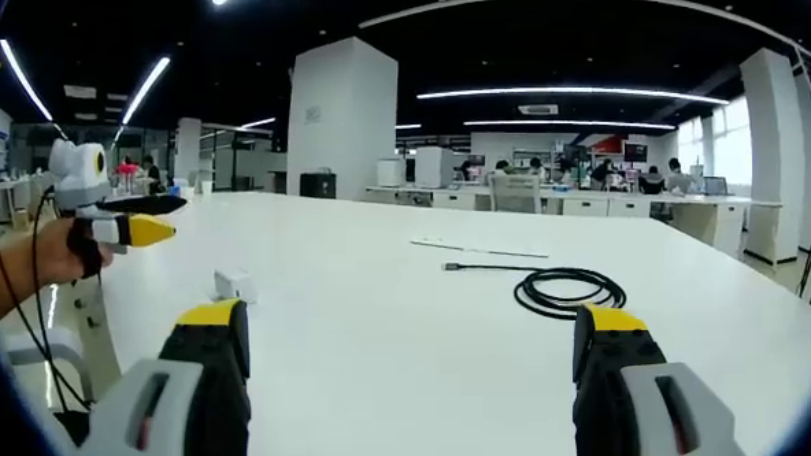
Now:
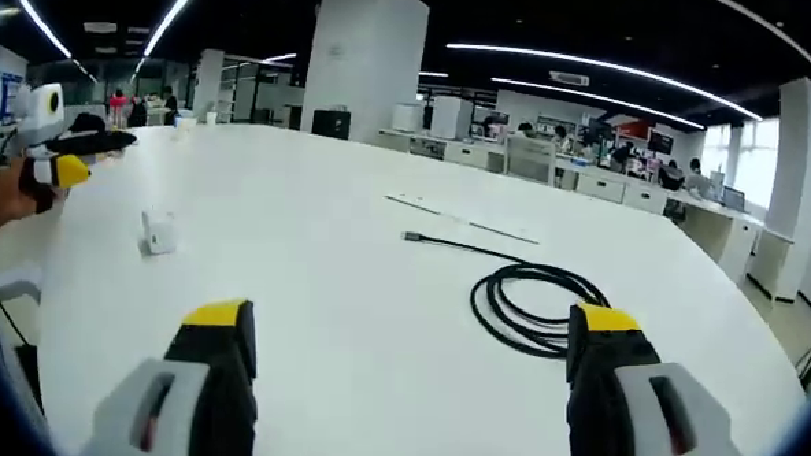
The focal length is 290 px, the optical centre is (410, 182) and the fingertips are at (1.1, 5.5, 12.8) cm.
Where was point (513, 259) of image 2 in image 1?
[534, 269]
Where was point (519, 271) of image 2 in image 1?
[543, 276]
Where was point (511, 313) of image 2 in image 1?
[553, 300]
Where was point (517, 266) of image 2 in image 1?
[539, 272]
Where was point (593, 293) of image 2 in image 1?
[607, 279]
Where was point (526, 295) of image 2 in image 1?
[556, 289]
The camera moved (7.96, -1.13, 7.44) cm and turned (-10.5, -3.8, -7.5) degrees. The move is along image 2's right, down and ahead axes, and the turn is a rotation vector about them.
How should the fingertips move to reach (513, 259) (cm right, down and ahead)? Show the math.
Same point in image 1: (534, 269)
Lens distortion: too large to triangulate
Depth ≈ 35.3 cm
Right of the camera ≈ 13.4 cm
Down from the camera ≈ 10.0 cm
From the fingertips = (right, down, depth) − fingertips = (13.4, 10.0, 35.3) − (1.1, 5.5, 12.8) = (12.3, 4.5, 22.5) cm
Would closing now pinch that exact spot? no
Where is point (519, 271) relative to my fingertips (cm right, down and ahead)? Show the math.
Same point in image 1: (543, 276)
Lens distortion: too large to triangulate
Depth ≈ 31.3 cm
Right of the camera ≈ 12.9 cm
Down from the camera ≈ 10.5 cm
From the fingertips = (right, down, depth) − fingertips = (12.9, 10.5, 31.3) − (1.1, 5.5, 12.8) = (11.8, 5.0, 18.5) cm
Would closing now pinch that exact spot? no
